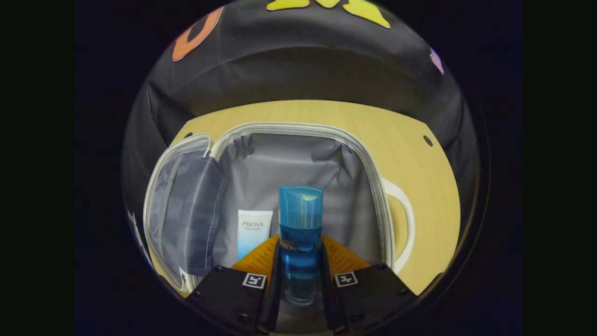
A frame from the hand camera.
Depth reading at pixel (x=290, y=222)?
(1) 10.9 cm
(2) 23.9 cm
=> 1
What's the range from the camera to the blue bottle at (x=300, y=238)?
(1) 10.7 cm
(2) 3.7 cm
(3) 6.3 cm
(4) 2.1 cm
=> 1
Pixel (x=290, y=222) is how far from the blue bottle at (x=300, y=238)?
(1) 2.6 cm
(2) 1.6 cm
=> 2
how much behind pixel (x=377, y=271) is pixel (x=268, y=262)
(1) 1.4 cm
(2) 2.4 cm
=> 2
